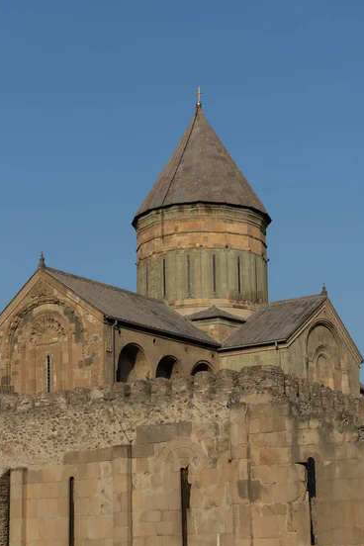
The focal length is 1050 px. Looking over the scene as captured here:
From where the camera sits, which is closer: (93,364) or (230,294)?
(93,364)

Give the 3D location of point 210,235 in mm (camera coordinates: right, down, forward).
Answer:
(994, -1308, 37045)

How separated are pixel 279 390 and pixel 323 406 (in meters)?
1.28

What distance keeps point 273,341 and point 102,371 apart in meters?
6.20

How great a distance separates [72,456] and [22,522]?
6.49 ft

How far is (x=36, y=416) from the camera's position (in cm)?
2243

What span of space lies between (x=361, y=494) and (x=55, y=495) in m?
6.96

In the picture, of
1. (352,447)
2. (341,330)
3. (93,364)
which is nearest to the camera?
(352,447)

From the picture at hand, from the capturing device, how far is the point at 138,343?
105ft

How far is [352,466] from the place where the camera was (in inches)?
711

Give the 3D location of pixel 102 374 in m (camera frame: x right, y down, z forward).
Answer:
(-2.30, 2.92, 30.27)

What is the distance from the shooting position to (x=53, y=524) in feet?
71.2

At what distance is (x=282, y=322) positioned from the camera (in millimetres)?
34761

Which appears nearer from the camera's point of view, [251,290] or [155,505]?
[155,505]

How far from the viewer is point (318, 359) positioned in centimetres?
3498

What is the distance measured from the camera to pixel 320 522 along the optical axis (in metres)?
18.3

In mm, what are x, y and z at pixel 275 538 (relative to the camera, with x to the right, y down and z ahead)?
(1638, 4654, 18390)

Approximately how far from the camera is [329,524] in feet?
59.4

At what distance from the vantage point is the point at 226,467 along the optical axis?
19.3m

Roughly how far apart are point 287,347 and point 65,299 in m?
7.21

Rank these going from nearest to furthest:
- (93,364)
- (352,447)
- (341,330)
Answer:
(352,447) → (93,364) → (341,330)

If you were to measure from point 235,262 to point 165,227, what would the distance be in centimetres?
280
